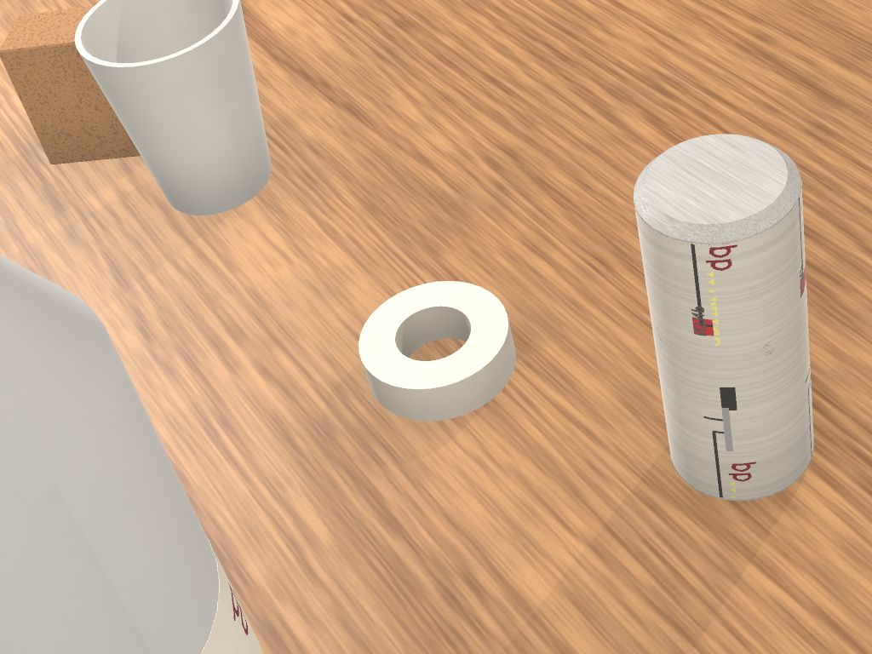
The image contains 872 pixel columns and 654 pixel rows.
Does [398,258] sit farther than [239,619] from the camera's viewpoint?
Yes

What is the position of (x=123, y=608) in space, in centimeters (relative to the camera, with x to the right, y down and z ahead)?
(-6.9, 6.2, 33.6)

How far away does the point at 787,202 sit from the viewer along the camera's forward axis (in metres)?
0.475

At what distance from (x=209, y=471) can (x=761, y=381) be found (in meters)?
0.235

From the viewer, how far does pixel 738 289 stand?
48.4cm

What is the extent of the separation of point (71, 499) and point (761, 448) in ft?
0.962

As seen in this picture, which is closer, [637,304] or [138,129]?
[637,304]

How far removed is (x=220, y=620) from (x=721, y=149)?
0.751 feet

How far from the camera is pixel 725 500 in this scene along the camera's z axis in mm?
563

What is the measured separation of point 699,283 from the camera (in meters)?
0.485

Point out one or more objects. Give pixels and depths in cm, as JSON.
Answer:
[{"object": "can", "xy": [729, 312], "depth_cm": 49.1}]

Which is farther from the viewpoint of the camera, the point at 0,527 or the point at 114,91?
the point at 114,91

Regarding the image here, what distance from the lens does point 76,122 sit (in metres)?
0.788

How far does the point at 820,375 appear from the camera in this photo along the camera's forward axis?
59.7 centimetres

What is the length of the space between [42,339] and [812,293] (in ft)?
1.296

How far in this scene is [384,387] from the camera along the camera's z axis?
619 mm

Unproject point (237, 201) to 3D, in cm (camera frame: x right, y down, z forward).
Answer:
(-9.7, -6.2, 74.9)

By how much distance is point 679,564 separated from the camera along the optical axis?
54.7 centimetres
